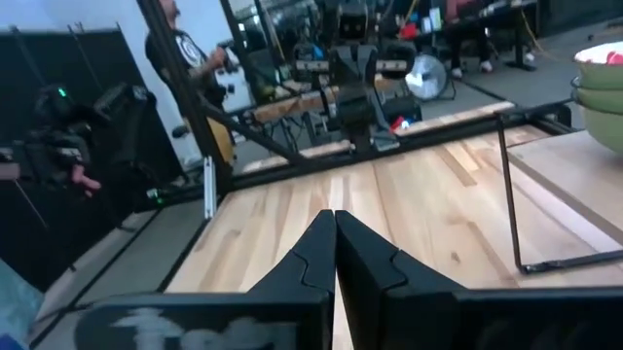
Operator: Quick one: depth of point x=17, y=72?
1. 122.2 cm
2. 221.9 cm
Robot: 2. 221.9 cm
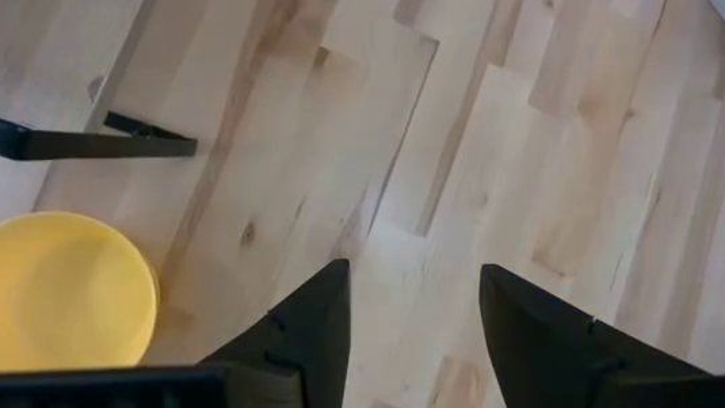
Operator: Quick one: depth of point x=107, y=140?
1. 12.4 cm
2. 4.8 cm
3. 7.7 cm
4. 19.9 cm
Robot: 4. 19.9 cm
